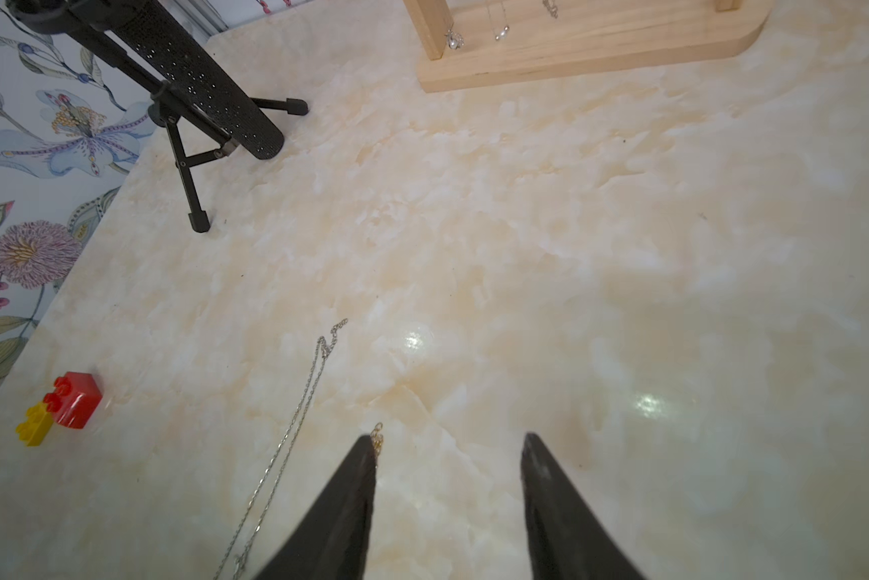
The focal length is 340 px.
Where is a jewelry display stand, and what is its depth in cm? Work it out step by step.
Pixel: (631, 20)
Opposite edges: (418, 33), (758, 33)
Size in pixels = 758 - 418 = 340 px
Actual size ~ 23.0 cm
Distance from the camera = focal length * actual size / size in pixels = 340 * 23.0 / 340 = 23.0 cm
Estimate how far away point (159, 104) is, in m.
0.323
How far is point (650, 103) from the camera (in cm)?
21.6
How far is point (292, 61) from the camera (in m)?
0.436
